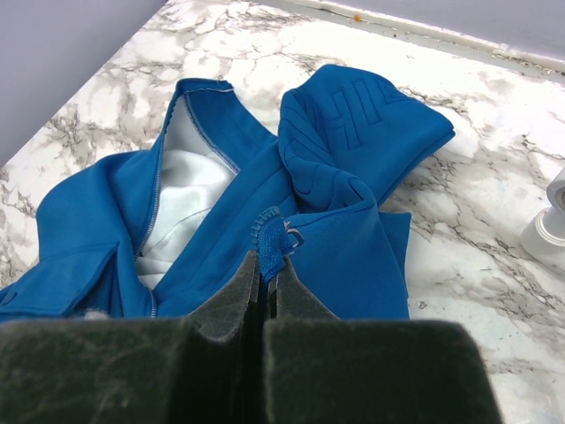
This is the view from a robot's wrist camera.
viewer distance to the surface at (x=229, y=106) (centimeters) ... 45.6
the surface at (x=324, y=315) vs the surface at (x=236, y=283) farther ... surface at (x=236, y=283)
larger camera distance the surface at (x=400, y=216) or the surface at (x=99, y=139) ... surface at (x=99, y=139)
distance camera to the surface at (x=392, y=41) (centimeters) ... 45.8
the surface at (x=336, y=200) camera distance (centimeters) ... 27.1
the surface at (x=324, y=315) → the surface at (x=236, y=283) length (centimeters) ... 3.5
the surface at (x=99, y=139) distance from the surface at (x=400, y=216) (centimeters) ... 46.3
